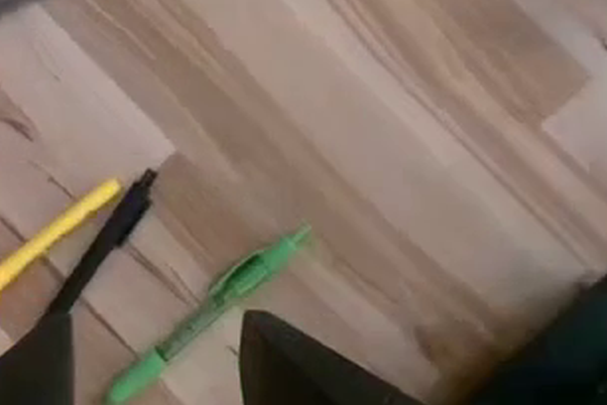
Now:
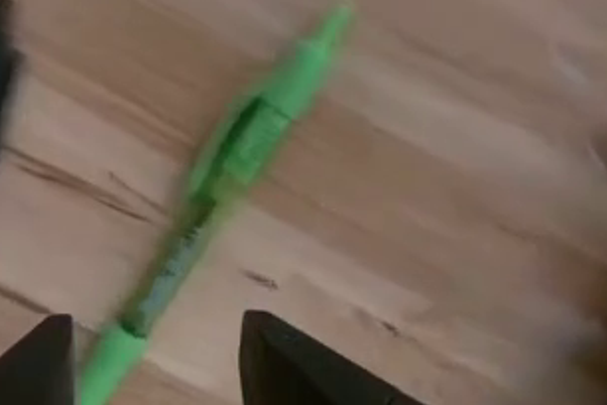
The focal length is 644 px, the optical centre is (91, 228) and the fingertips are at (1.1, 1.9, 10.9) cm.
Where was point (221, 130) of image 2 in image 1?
[235, 267]
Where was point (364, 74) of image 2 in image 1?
[310, 262]
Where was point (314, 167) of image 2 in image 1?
[276, 299]
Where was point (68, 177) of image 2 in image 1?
[153, 267]
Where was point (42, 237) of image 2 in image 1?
[129, 293]
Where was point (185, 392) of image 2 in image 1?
out of view
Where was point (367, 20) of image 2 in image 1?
[318, 238]
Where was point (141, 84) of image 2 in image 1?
[204, 233]
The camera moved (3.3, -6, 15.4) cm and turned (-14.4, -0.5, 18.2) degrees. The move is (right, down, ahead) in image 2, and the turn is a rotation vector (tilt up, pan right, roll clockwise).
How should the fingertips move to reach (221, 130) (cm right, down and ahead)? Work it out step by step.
In image 1: (235, 267)
Lens distortion: small
With the camera's turn undone = (235, 267) rotated by (14.4, 0.5, -18.2) degrees = (224, 56)
Parallax in y = 56 − 130 = -74 px
Pixels from centre = 56 − 228 = -172 px
Depth = (focal length × move down − pixels from centre × move ahead) ÷ parallax = (644 × (-6) − (-172) × 15.4) ÷ (-74) = (-3864 − (-2648.8)) ÷ (-74) = -1215.2 ÷ (-74) = 16.4 cm
Right of the camera = (x − centre x) × depth ÷ focal length = (221 − 91) × 16.4 ÷ 644 = 3.3 cm
Down from the camera = (y − centre y) × depth ÷ focal length = (130 − 228) × 16.4 ÷ 644 = -2.5 cm
From the fingertips = (right, down, depth) − fingertips = (3.3, -2.5, 16.4) − (1.1, 1.9, 10.9) = (2.2, -4.4, 5.5) cm
Would the fingertips close on that exact spot? no
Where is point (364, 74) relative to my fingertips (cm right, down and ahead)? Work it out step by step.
In image 1: (310, 262)
Lens distortion: small
With the camera's turn undone = (310, 262) rotated by (14.4, 0.5, -18.2) degrees = (297, 26)
Parallax in x = 297 − 364 = -67 px
Pixels from centre = 297 − 91 = 206 px
Depth = (focal length × move right − pixels from centre × move ahead) ÷ parallax = (644 × 3.3 − 206 × 15.4) ÷ (-67) = (2125.2 − 3172.4) ÷ (-67) = -1047.2 ÷ (-67) = 15.6 cm
Right of the camera = (x − centre x) × depth ÷ focal length = (364 − 91) × 15.6 ÷ 644 = 6.6 cm
Down from the camera = (y − centre y) × depth ÷ focal length = (74 − 228) × 15.6 ÷ 644 = -3.7 cm
From the fingertips = (right, down, depth) − fingertips = (6.6, -3.7, 15.6) − (1.1, 1.9, 10.9) = (5.5, -5.6, 4.7) cm
Would the fingertips close on that exact spot? no
